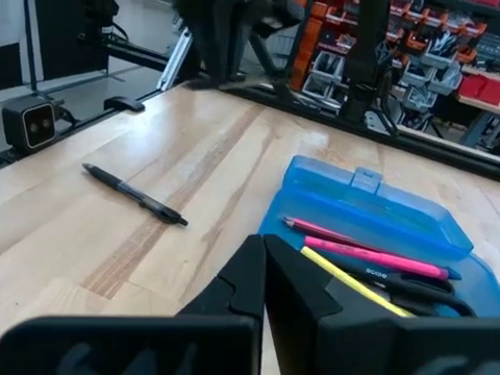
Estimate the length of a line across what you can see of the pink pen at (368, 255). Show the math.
True size ≈ 15.2 cm
Edge pixels: (304, 240), (460, 277)
Size in pixels = sqrt((460 - 304)^2 + (277 - 240)^2) = 160 px
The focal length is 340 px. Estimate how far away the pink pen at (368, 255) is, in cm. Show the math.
Depth = focal length * true size / size in pixels = 340 * 15.2 / 160 = 32.3 cm
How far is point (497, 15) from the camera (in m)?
1.694
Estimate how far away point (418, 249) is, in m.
0.353
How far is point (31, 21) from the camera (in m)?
2.204
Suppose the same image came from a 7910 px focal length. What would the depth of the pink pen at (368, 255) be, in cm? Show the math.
Depth = focal length * true size / size in pixels = 7910 * 15.2 / 160 = 751.5 cm
